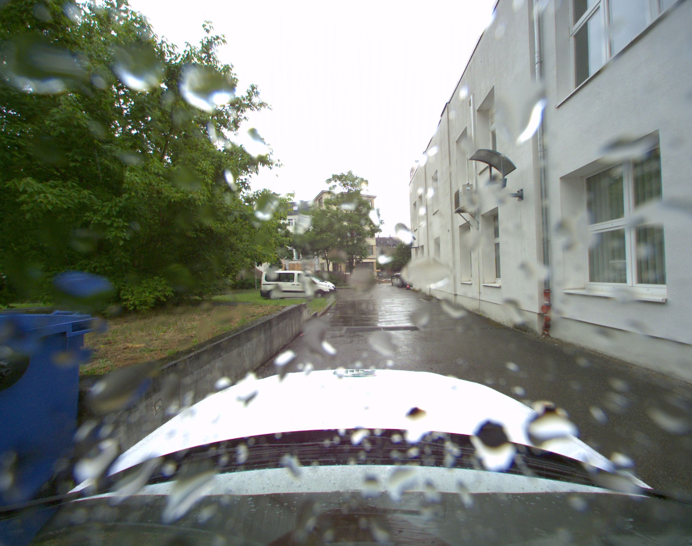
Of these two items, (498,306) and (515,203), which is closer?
(515,203)

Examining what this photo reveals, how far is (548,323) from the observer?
568 cm

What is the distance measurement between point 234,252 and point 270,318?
3.41 metres

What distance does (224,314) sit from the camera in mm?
5654

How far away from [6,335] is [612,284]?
7.36 meters

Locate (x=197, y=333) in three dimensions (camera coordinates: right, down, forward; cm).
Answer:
(-210, 84, 354)

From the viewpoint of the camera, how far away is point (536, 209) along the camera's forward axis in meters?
5.88

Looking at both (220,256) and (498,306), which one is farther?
(498,306)

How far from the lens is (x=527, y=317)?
6.28m

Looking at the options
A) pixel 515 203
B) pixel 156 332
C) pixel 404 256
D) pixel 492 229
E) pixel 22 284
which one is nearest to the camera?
pixel 156 332

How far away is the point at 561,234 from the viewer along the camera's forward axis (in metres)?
5.30

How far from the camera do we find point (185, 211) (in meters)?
5.84

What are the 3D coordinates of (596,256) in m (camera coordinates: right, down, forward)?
(4.95, -0.30, 5.22)

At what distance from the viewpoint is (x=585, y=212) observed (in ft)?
17.5

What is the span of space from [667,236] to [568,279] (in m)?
1.99

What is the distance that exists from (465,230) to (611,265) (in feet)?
19.3

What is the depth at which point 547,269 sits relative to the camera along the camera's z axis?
220 inches

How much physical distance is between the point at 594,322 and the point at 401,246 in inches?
2759

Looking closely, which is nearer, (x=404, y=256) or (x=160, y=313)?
(x=160, y=313)

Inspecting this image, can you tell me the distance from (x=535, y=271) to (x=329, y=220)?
101ft

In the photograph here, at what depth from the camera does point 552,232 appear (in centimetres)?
552

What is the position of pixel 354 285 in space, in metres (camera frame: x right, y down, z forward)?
(0.39, 1.53, 29.16)

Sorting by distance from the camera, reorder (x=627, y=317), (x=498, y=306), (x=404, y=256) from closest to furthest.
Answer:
(x=627, y=317), (x=498, y=306), (x=404, y=256)
